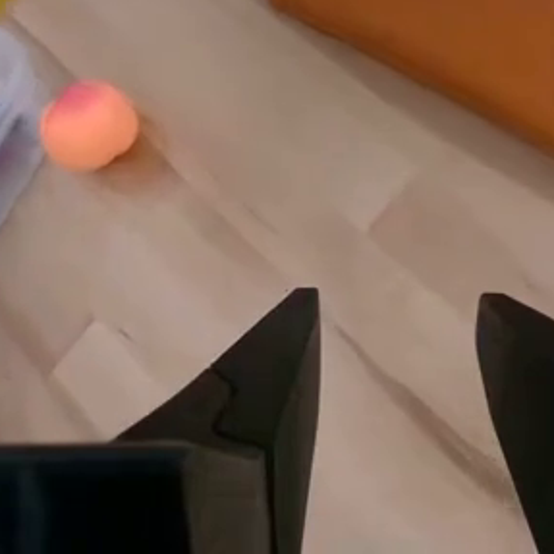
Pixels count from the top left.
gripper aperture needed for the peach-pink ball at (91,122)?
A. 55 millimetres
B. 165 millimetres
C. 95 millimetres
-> A
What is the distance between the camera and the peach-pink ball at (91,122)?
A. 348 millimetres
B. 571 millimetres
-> A
